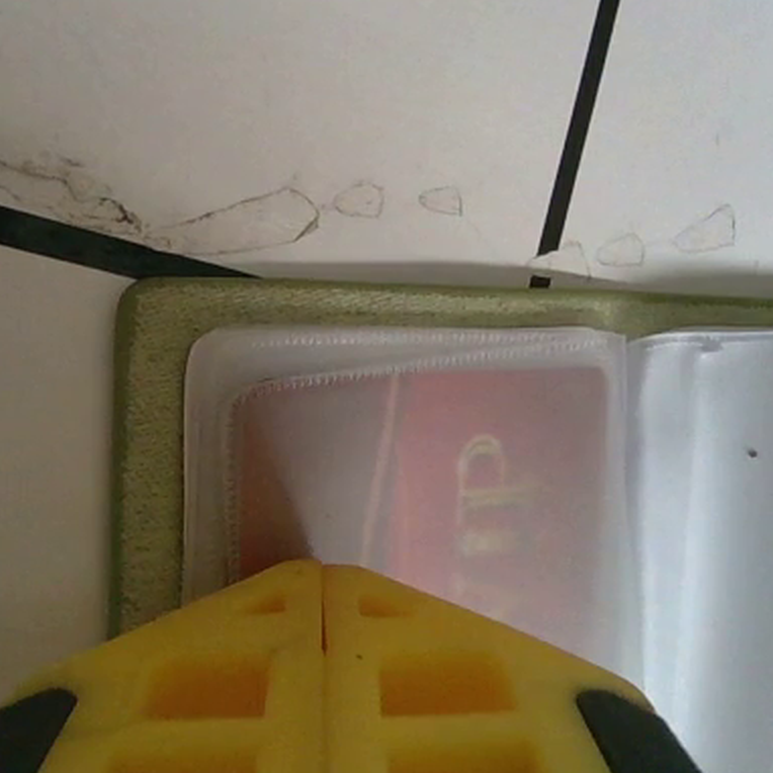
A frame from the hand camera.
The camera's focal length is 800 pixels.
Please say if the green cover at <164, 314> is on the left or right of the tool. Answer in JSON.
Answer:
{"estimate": "left"}
